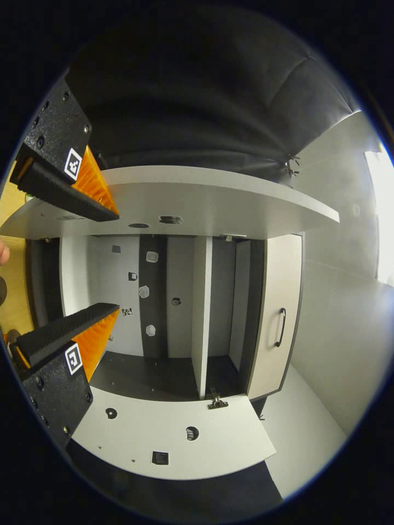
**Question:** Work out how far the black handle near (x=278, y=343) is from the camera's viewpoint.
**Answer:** around 39.7cm

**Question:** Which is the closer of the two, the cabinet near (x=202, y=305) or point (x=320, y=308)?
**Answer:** the cabinet near (x=202, y=305)

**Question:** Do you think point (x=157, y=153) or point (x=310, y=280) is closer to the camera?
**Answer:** point (x=157, y=153)

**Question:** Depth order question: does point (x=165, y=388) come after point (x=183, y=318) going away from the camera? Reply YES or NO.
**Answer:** NO

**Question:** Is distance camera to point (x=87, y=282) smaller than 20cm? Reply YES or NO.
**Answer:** NO

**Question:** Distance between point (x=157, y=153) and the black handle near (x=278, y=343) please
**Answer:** around 84.0cm

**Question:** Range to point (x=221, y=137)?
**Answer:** around 58.9cm

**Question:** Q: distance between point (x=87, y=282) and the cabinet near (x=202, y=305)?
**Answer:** around 49.8cm

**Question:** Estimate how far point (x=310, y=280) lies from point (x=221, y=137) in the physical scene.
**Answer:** around 191.3cm

